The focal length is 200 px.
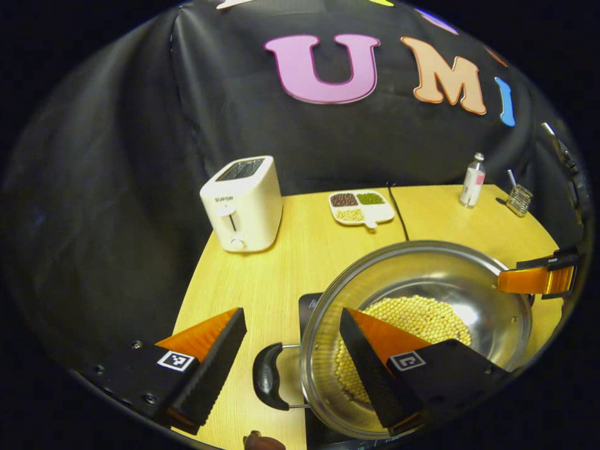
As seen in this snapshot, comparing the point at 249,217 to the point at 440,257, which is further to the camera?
the point at 249,217

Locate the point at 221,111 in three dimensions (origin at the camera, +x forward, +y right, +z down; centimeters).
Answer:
(46.2, -22.4, -37.8)

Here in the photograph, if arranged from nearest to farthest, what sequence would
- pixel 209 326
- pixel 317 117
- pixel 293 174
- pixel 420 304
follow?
pixel 209 326
pixel 420 304
pixel 317 117
pixel 293 174

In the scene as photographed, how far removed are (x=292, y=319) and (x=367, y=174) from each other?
52.8 cm

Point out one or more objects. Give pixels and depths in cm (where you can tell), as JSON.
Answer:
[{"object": "wire holder", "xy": [519, 199]}, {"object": "white toaster", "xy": [242, 202], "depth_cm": 32.4}, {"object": "steel pot", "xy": [455, 282], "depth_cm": 18.7}, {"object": "black induction cooktop", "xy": [309, 302], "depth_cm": 24.8}, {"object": "small bottle", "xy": [473, 182]}]

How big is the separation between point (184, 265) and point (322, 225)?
0.35 meters

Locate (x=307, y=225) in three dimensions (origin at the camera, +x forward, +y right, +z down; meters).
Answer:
(0.465, 0.017, 0.002)

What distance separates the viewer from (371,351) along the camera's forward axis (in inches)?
3.17

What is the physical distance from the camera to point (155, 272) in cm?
32.8

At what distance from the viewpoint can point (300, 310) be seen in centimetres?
23.8

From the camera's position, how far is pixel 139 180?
0.993ft

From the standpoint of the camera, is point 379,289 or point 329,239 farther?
point 329,239

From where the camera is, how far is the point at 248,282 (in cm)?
33.9

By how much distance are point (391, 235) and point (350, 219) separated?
10.3cm

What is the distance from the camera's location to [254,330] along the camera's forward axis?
25.6 centimetres

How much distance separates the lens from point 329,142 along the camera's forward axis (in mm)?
539

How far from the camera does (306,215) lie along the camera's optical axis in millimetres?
502

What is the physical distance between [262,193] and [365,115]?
15.83 inches
